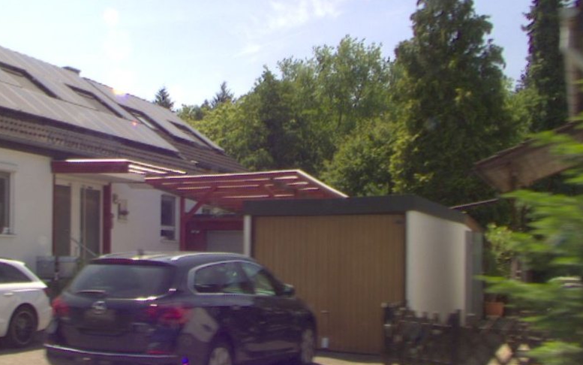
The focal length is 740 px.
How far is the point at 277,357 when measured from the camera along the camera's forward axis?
8.87m

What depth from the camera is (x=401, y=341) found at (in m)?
10.9

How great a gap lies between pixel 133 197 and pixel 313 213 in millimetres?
7822

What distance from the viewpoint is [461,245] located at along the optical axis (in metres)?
16.2

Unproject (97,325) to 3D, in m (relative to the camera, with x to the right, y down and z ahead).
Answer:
(-1.88, 1.33, 6.88)

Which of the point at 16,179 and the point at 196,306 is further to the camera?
the point at 16,179

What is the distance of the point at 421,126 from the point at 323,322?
1488cm

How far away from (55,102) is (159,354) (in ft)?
42.8

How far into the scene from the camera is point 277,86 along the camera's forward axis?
81.8 meters

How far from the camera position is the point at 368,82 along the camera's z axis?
274 feet

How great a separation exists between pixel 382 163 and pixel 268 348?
103 feet

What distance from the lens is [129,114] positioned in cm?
2284

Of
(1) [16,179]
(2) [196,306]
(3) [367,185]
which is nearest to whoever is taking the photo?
(2) [196,306]

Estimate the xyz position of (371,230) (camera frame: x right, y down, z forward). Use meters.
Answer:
(1.21, 0.74, 12.01)

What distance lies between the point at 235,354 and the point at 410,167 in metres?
18.5

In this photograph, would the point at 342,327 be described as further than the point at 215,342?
Yes

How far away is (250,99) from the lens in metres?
80.5

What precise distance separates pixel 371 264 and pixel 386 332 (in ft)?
3.36

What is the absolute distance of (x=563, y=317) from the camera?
214 inches

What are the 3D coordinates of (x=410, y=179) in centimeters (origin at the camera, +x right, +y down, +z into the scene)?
(387, -5, 2595)

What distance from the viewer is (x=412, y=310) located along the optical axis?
11.6 meters

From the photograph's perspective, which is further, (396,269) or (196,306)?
(396,269)

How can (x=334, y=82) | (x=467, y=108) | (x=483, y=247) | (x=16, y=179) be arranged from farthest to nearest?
(x=334, y=82)
(x=467, y=108)
(x=483, y=247)
(x=16, y=179)
